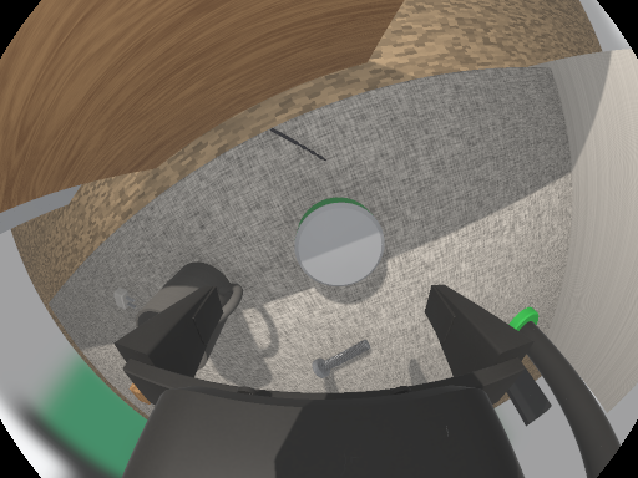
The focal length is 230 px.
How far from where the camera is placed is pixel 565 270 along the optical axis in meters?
0.269

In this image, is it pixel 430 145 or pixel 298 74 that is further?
pixel 298 74

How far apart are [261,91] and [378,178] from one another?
905mm

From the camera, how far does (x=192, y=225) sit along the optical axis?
23.4cm

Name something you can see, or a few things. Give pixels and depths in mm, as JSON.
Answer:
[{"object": "charger", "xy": [123, 299], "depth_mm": 257}, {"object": "bolt", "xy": [324, 366], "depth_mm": 287}, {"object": "can", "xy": [339, 242], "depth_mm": 204}]

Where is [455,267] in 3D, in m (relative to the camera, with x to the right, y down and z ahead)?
(0.175, 0.036, 0.255)

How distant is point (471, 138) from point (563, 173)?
0.741 ft

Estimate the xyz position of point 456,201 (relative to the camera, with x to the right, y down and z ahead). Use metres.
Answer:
(0.157, -0.043, 0.225)

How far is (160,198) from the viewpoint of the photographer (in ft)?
0.726

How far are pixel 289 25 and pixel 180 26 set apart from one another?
0.974ft

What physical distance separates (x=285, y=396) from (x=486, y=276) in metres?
0.330

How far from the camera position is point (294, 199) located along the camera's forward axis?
0.226 meters

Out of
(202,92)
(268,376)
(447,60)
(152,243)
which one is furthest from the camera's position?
(447,60)

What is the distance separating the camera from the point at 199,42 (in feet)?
1.089

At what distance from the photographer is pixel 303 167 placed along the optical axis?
0.214m

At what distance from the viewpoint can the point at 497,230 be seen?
23.8cm

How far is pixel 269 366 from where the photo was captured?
1.037ft

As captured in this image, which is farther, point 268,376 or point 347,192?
point 268,376
